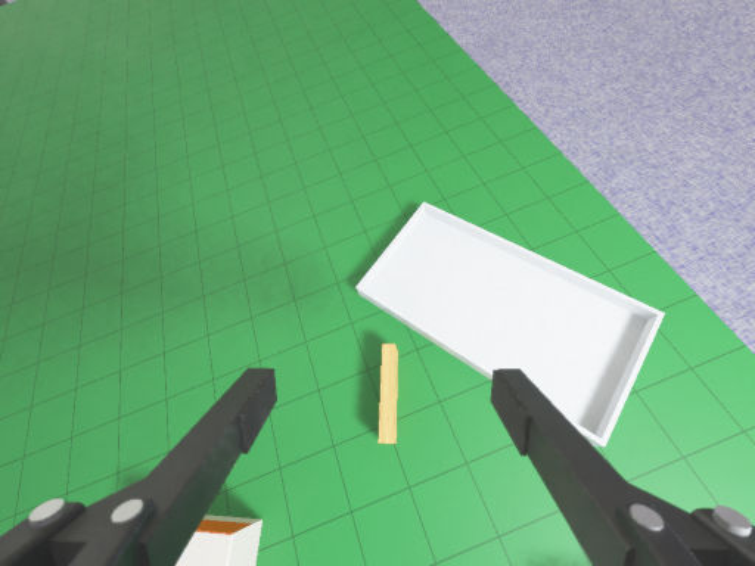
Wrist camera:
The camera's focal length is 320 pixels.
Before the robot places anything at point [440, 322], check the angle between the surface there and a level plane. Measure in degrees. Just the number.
0
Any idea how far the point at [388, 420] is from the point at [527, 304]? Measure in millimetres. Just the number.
136
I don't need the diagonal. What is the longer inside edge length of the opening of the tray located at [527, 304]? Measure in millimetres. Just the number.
188
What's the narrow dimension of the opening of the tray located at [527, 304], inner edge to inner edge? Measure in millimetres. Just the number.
95
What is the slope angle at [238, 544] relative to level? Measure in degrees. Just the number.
89
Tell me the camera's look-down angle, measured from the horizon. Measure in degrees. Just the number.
63
